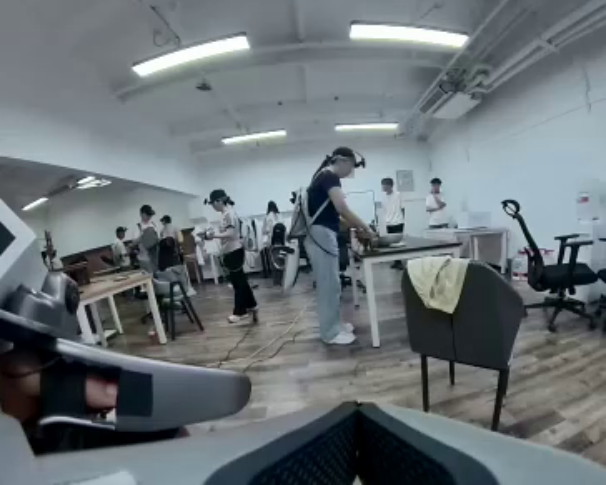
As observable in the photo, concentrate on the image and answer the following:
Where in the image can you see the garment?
(440, 280)

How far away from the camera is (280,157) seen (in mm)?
5693

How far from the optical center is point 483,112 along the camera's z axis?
3.321 m

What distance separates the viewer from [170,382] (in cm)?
9.9

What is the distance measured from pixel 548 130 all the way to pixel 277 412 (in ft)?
12.712

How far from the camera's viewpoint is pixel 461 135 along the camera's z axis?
4045mm

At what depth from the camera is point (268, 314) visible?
2947mm

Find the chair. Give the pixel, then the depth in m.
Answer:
[463,315], 0.644 m

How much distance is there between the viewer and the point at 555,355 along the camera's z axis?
97.0 centimetres

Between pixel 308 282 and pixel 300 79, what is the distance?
340.2 cm

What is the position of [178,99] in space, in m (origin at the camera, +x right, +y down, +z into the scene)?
(-2.157, -2.415, 4.026)

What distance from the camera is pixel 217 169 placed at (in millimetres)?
5824

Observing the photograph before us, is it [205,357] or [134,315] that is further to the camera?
[134,315]

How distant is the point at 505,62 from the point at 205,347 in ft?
14.805

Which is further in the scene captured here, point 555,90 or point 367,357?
point 555,90

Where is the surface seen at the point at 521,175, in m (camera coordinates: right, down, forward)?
(2.853, -1.021, 2.568)

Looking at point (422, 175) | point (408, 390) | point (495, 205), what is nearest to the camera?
point (408, 390)

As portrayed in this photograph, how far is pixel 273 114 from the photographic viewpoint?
4919 millimetres

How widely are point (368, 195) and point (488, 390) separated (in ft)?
16.641
